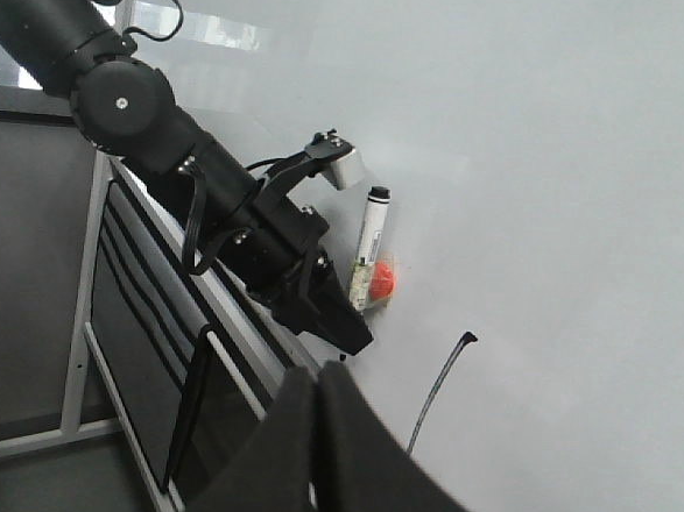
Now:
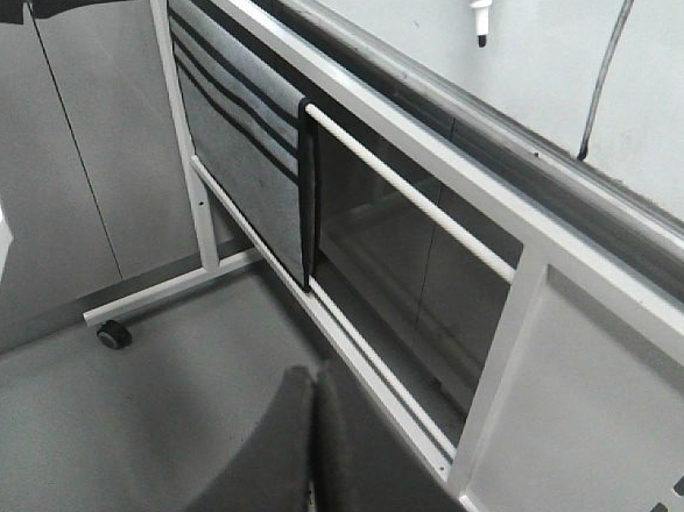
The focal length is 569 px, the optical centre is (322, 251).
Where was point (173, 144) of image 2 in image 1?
[70, 306]
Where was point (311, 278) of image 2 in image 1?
[171, 481]
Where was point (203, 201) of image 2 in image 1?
[82, 365]
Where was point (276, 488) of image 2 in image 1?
on the gripper
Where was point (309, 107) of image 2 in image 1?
[210, 334]
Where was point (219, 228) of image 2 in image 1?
[90, 393]
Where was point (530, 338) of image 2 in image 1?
out of view
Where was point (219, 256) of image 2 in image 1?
[81, 420]
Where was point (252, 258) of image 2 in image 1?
[113, 428]
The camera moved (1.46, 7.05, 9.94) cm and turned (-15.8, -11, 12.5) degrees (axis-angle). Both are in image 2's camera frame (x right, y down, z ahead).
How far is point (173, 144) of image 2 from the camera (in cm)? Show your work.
In image 1: (70, 306)
Lens distortion: small
With the camera's turn undone = (70, 306) rotated by (15.8, 11, -12.5) degrees = (191, 189)
Parallax in y = 189 − 144 = 45 px
Pixels from centre = 189 − 251 = -62 px
Depth = (focal length × move down − pixels from centre × move ahead) ÷ parallax = (569 × 7.05 − (-62) × 9.94) ÷ 45 = (4011.45 − (-616.28)) ÷ 45 = 4627.73 ÷ 45 = 102.8 cm
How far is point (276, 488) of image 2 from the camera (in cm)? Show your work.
In image 1: it moves with the camera, so can't triangulate
Depth ≈ 7.2 cm
